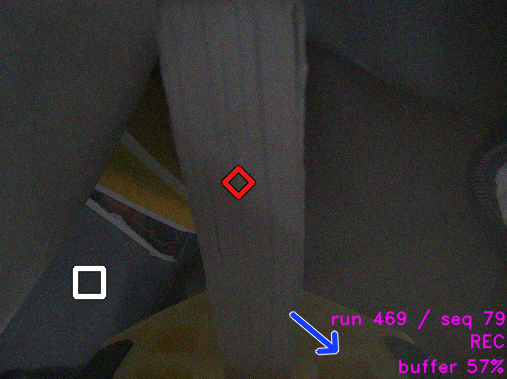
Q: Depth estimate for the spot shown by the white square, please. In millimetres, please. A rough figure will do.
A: around 233 millimeters
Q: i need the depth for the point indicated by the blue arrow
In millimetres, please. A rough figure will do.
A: around 59 millimeters
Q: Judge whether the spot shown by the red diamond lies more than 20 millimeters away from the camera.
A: yes
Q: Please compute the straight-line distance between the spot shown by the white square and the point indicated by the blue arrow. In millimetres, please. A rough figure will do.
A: around 226 millimeters
